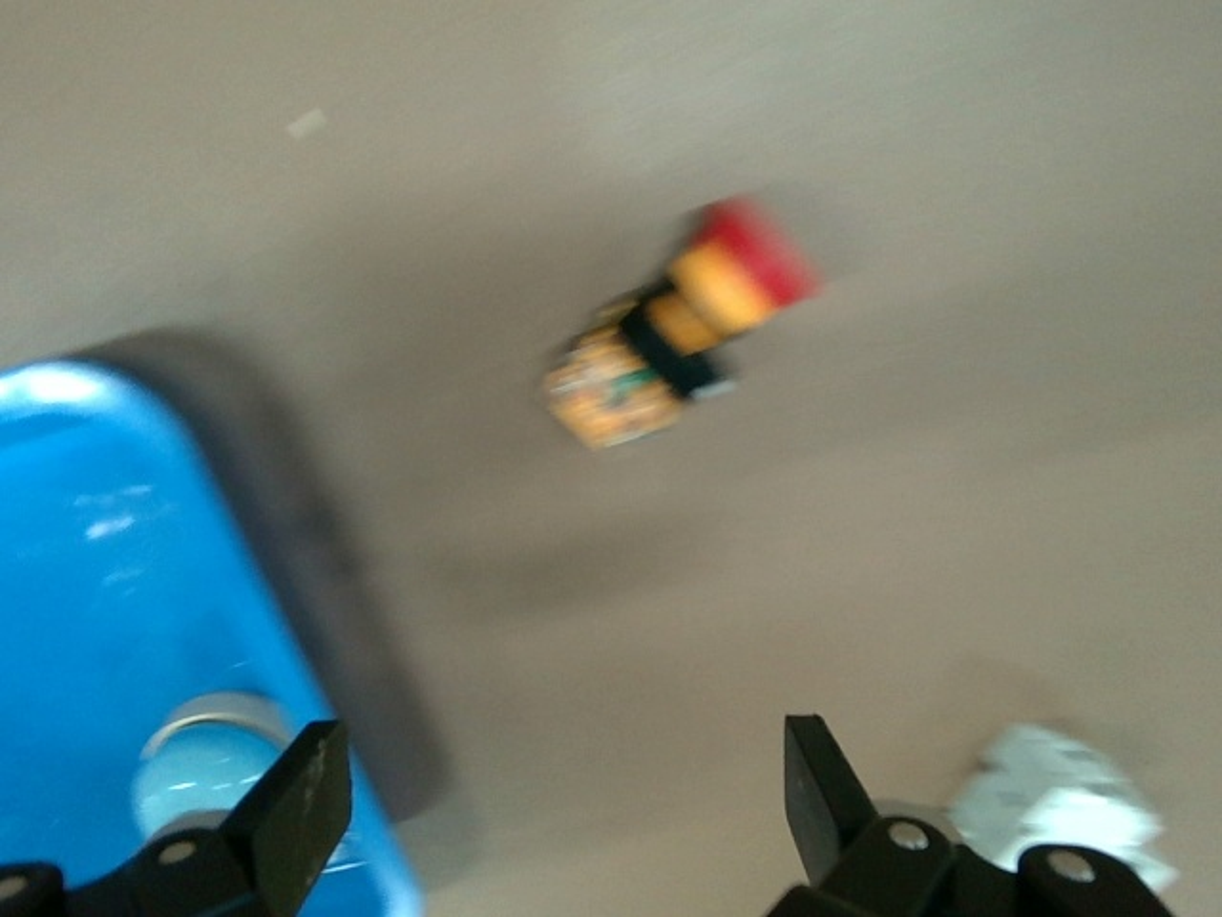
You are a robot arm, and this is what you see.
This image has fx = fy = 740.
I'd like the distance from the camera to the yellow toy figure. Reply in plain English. The distance between the lens and the yellow toy figure is 21 cm.
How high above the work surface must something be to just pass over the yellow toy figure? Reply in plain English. Measured up from the work surface, the highest point of the yellow toy figure is at 3 cm.
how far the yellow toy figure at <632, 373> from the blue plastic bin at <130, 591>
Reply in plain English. The Euclidean distance from the yellow toy figure at <632, 373> to the blue plastic bin at <130, 591> measures 20 cm.
